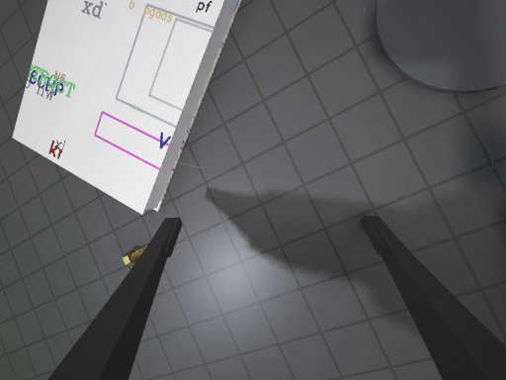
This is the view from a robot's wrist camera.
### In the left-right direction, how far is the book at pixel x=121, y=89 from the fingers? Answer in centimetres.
left 9.6

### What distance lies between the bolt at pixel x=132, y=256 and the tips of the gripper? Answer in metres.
0.108

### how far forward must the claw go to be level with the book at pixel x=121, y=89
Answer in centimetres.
6.6

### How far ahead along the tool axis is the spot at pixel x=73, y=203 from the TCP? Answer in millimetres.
47

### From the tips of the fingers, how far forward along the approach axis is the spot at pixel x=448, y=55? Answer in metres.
0.040

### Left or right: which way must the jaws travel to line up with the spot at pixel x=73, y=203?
left

